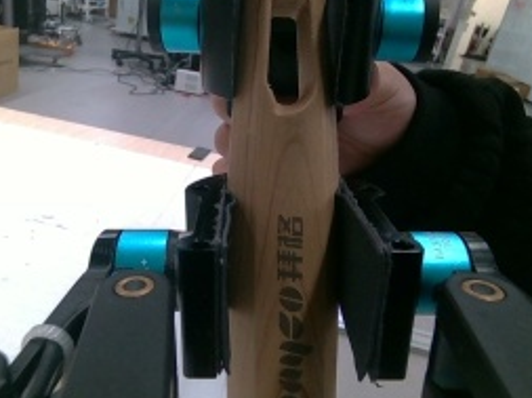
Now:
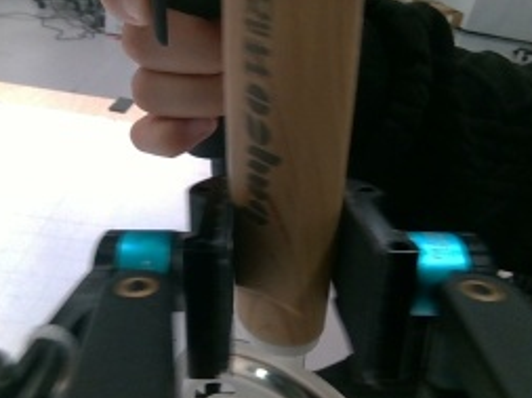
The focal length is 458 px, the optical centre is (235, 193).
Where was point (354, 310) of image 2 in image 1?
on the gripper
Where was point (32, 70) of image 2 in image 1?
[107, 120]
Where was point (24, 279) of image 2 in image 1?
hidden
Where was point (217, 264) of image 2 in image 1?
on the gripper
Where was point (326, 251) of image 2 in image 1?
on the gripper
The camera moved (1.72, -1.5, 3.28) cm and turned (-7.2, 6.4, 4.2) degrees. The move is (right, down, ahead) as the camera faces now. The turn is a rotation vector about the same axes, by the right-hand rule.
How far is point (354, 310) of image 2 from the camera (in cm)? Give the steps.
Match in image 1: it moves with the camera, so can't triangulate
Estimated depth ≈ 8.4 cm
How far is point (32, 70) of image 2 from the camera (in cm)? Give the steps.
Match in image 1: (107, 120)
Lens distortion: small
With the camera's turn undone = (107, 120) rotated by (7.2, -6.4, -4.2) degrees = (38, 68)
Disparity in x = 38 − 32 = 6 px, too small to triangulate
Estimated depth ≈ 230.7 cm
